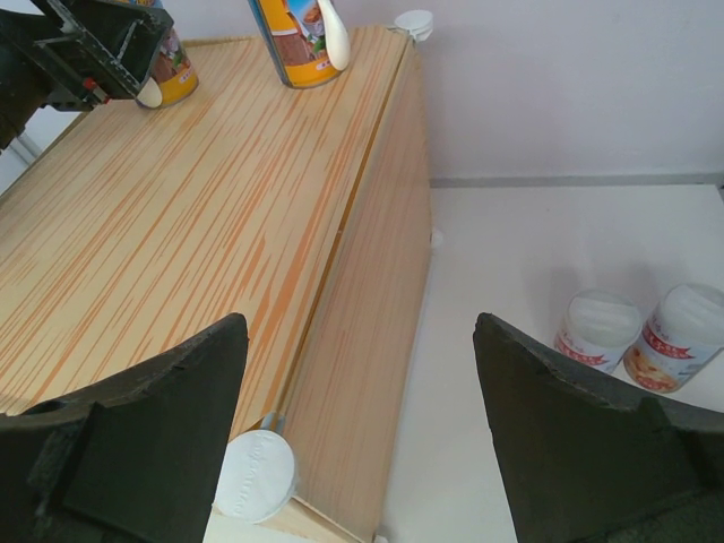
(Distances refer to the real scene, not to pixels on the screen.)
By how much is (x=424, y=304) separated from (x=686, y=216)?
0.383 m

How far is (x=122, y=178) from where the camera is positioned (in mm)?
348

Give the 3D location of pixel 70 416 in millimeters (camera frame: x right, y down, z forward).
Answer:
(-45, 22, 66)

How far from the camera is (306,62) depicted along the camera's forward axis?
36.4cm

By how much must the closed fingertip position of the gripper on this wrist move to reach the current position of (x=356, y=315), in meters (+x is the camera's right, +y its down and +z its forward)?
(-0.004, 0.013, 0.153)

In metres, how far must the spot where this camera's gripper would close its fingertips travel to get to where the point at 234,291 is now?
0.123

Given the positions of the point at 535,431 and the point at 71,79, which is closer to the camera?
the point at 535,431

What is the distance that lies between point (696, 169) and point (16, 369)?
0.827m

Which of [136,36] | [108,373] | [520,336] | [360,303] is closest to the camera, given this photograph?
[520,336]

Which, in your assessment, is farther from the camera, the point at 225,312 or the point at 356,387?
the point at 356,387

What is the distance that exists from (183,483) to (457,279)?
536 millimetres

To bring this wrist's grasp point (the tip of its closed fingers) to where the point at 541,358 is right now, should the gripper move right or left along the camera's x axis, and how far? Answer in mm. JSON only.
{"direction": "right", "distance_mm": 43}

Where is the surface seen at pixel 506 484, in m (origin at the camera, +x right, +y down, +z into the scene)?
(0.038, 0.057, 0.118)

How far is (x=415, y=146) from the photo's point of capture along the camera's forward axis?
0.452 m

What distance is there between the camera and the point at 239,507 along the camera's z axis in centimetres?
17.2

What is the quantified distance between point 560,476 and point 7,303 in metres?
0.329

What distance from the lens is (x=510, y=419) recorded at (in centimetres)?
11.4

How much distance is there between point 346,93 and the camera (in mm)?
362

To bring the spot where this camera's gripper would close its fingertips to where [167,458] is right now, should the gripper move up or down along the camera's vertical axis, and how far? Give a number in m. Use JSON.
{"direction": "down", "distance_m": 0.020}

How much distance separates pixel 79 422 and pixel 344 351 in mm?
221

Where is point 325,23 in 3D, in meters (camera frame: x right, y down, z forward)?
(-0.032, -0.194, 0.344)

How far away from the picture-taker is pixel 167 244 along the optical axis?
287mm

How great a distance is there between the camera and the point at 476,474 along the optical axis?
458 mm

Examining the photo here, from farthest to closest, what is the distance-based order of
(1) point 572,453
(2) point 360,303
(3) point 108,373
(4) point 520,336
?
(2) point 360,303, (3) point 108,373, (4) point 520,336, (1) point 572,453

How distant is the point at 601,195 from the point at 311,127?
1.634 ft

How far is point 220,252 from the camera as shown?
27.3cm
